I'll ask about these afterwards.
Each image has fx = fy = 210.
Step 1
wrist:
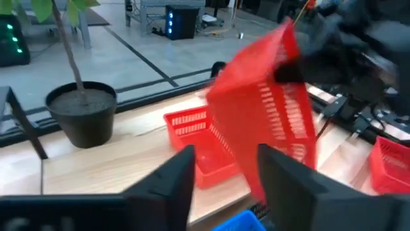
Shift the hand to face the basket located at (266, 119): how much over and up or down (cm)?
Shift it 2.9 centimeters to the right and 0.7 centimeters up.

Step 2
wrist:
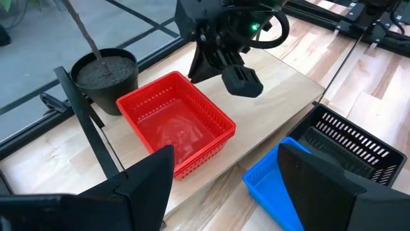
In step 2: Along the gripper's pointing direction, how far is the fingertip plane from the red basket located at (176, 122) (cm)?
Looks like 23.8 centimeters.

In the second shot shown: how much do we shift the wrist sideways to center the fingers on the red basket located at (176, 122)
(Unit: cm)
It's 6.4 centimeters to the left.

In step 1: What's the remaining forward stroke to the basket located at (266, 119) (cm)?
The basket located at (266, 119): 3.3 centimeters.

